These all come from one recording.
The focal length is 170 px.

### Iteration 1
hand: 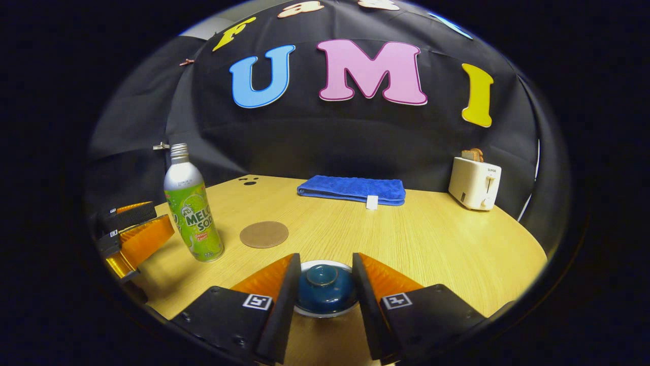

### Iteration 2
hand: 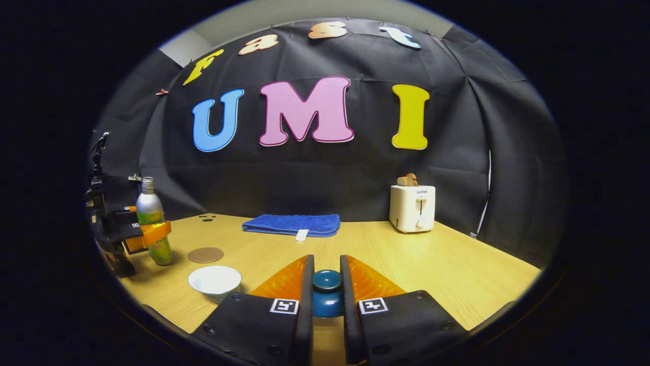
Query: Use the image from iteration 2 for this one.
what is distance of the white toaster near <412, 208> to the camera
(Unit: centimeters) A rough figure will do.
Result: Roughly 46 centimeters from the viewpoint.
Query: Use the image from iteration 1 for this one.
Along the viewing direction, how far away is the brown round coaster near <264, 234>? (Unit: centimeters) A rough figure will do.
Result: Looks like 31 centimeters.
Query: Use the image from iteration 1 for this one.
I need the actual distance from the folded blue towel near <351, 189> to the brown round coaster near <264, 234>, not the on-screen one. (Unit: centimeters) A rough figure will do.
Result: It comes to 36 centimeters.
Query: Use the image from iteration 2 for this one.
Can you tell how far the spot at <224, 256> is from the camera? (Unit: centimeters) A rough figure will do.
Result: It's about 32 centimeters away.
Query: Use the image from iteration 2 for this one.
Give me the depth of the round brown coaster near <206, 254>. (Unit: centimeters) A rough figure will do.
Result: Estimated at 30 centimeters.
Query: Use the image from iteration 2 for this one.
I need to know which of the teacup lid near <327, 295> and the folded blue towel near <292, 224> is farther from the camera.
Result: The folded blue towel, I'd say.
